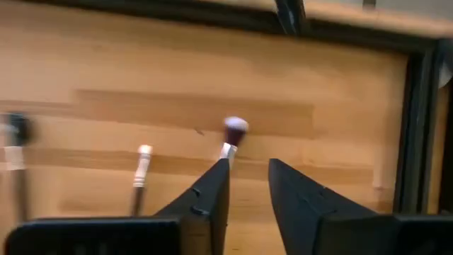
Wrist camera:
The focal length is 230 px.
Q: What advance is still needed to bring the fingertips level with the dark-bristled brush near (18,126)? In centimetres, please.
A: 8
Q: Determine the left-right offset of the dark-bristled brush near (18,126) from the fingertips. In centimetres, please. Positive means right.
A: -19
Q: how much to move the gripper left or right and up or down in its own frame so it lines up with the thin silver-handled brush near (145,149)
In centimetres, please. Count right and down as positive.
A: [-9, 4]
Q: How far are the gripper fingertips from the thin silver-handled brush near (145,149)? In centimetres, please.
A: 13
